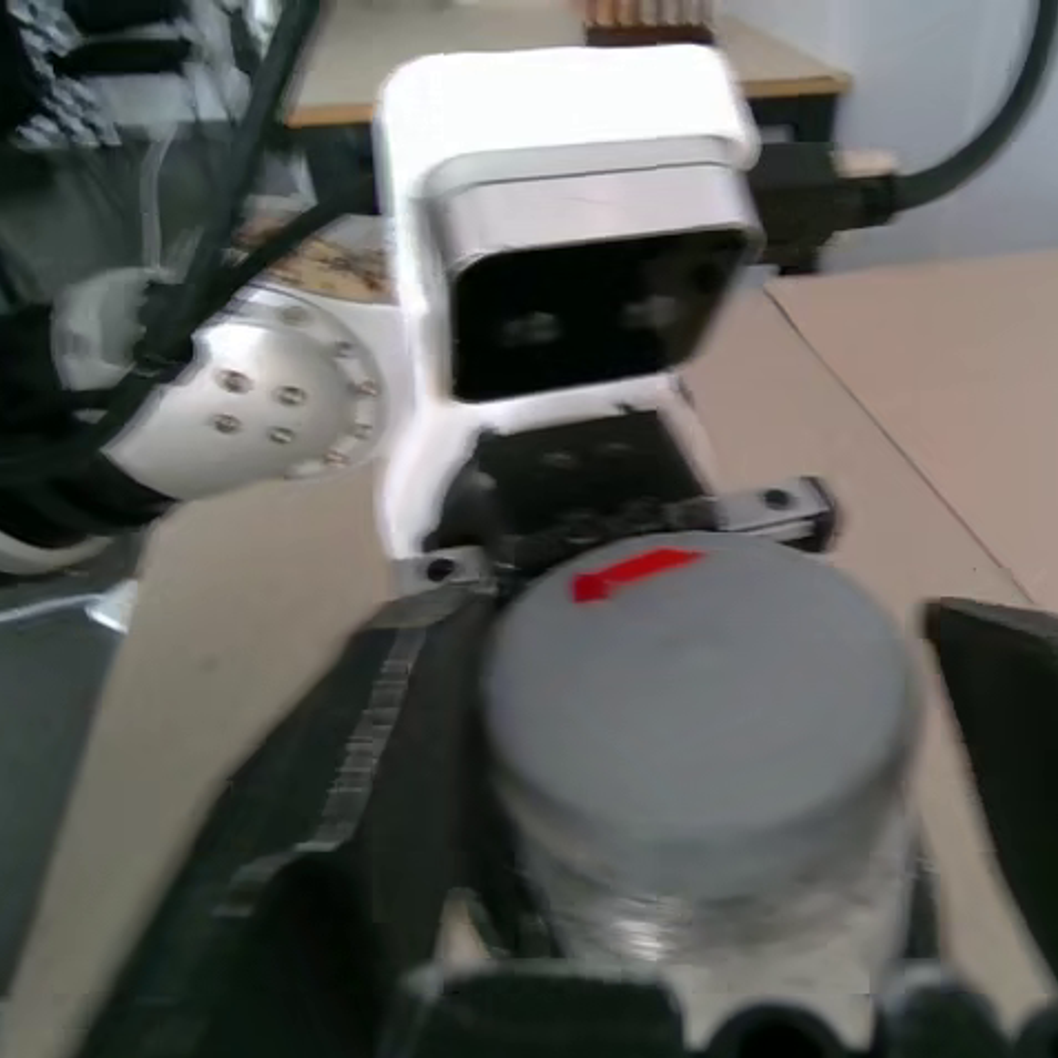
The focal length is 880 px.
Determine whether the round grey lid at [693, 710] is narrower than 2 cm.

No.

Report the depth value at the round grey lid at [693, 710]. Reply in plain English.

8.9 cm from the camera.

